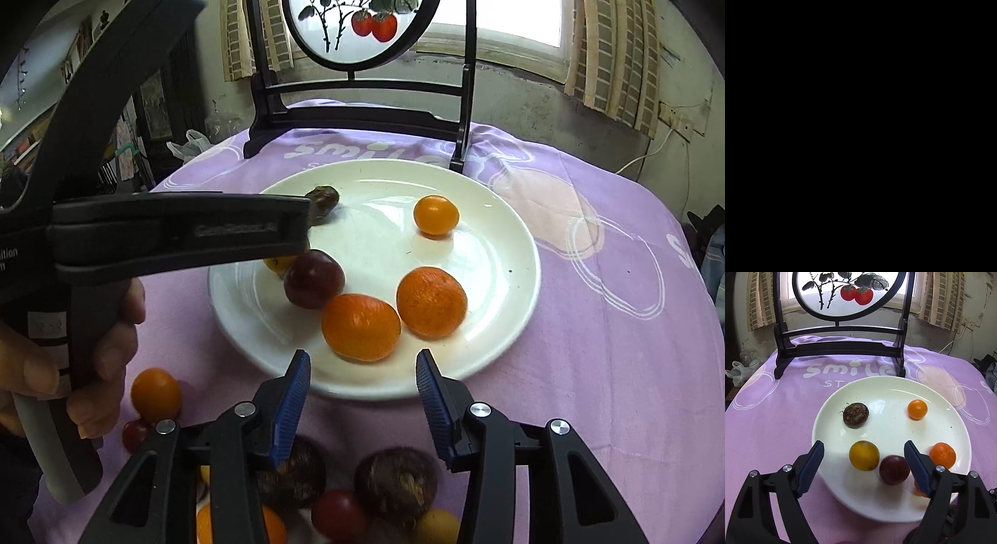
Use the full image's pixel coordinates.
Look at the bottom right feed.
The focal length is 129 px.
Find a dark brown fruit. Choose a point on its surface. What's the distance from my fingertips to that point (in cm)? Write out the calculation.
Where the fingertips would meet: pixel (863, 443), depth ≈ 13.1 cm
Dark brown fruit: pixel (855, 415), depth ≈ 19.5 cm
Forward = object depth − fingertip depth = 19.5 − 13.1 = 6.4 cm
Right of the fingertips ≈ -1.2 cm
Down from the fingertips ≈ -2.7 cm
Distance = √(forward² + right² + down²) = √(6.4² + (-1.2)² + (-2.7)²) = 7.0 cm
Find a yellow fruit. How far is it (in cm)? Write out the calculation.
Location: (863, 456)
Opposite edges: (848, 456), (879, 456)
Apparent span = 879 − 848 = 31 px
Real span ≈ 3.7 cm
Depth = focal length × real span ÷ apparent span = 129 × 3.7 ÷ 31 = 15.4 cm
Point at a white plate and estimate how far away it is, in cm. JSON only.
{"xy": [907, 385], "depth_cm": 25.3}
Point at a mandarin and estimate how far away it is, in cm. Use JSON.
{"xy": [942, 456], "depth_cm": 14.1}
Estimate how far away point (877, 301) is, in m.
0.198
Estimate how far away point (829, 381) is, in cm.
27.5
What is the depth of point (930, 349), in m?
0.874
